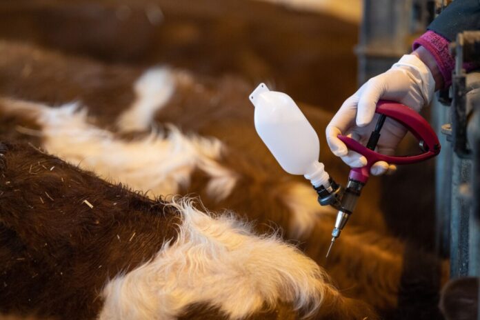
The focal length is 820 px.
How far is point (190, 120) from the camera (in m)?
1.584
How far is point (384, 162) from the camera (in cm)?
106.0
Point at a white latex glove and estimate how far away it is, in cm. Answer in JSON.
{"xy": [363, 107], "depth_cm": 105.5}
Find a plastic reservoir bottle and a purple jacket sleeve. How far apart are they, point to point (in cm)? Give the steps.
Plastic reservoir bottle: at (288, 134), depth ≈ 103.3 cm
Purple jacket sleeve: at (438, 53), depth ≈ 111.1 cm
Offset in the image plane ≈ 23.7 cm
Depth offset = 111.1 - 103.3 = 7.8 cm
Straight-line distance = √(offset in the image plane² + depth offset²) = √(23.7² + 7.8²) = 25.0 cm
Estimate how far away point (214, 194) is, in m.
1.353
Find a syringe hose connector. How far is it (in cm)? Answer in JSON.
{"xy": [330, 194], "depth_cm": 105.4}
